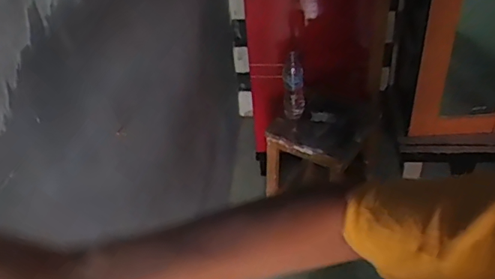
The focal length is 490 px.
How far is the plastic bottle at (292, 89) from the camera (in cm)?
156.6
